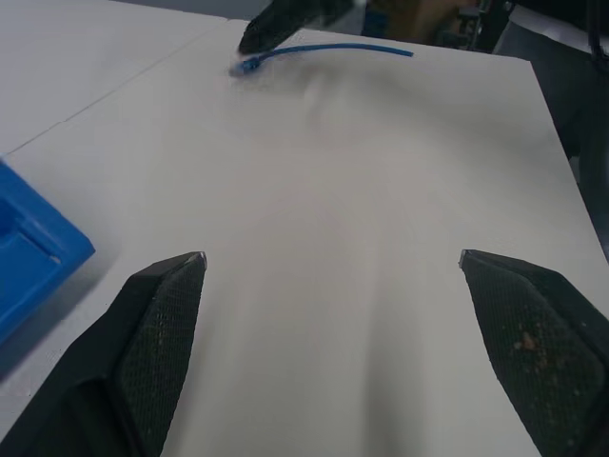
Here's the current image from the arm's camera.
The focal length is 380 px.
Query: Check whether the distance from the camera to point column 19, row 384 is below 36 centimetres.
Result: Yep.
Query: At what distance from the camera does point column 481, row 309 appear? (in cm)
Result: 9.3 centimetres.
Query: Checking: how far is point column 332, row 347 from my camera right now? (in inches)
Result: 6.7 inches.
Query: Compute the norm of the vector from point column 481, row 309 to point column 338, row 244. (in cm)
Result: 12.7 centimetres.
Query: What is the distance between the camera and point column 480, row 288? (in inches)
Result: 3.7 inches.
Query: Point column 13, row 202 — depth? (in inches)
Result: 6.3 inches.
